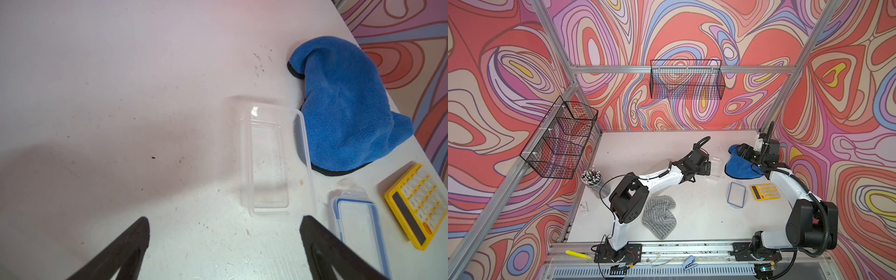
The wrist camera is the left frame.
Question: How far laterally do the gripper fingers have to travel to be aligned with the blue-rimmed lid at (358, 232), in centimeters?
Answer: It's 20.4 cm to the right.

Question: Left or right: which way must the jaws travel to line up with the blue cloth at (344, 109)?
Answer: Going by the photo, right.

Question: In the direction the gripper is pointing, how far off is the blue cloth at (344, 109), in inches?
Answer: The blue cloth at (344, 109) is 7.6 in ahead.

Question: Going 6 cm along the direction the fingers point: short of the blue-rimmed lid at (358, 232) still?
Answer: Yes

